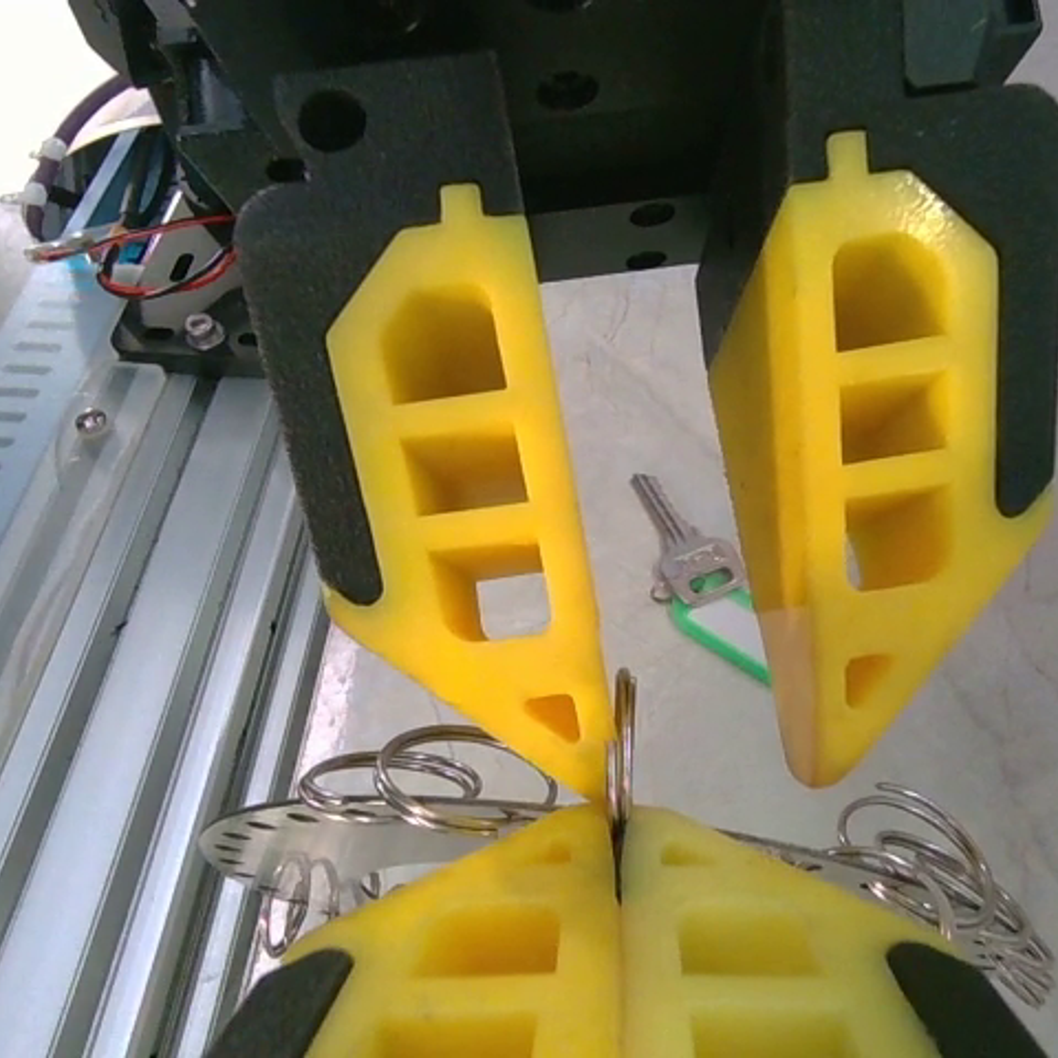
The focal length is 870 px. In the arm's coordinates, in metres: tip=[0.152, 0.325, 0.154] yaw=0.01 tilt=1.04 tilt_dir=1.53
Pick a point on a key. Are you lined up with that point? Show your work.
Key: pixel (668, 534)
Spot straight below the gripper: (573, 989)
Offset right in the image ≈ 0.029 m
Offset up in the image ≈ 0.131 m
Image right, in the arm's axes = (cos(yaw), sin(yaw)) = (cos(0.01), sin(0.01)) = (1.000, 0.010)
Image up, in the arm's axes = (-sin(yaw), cos(yaw)) = (-0.010, 1.000)
Move = offset right × image right + offset up × image up = 0.029 × (1.000, 0.010) + 0.131 × (-0.010, 1.000) = (0.028, 0.131) m
Target = tip + move = (0.152, 0.325) + (0.028, 0.131) = (0.180, 0.456) m
Length of the move = √(0.028² + 0.131²) = 0.134 m
Lined up (within 0.02 m)? 0.134 ≥ 0.02, so no
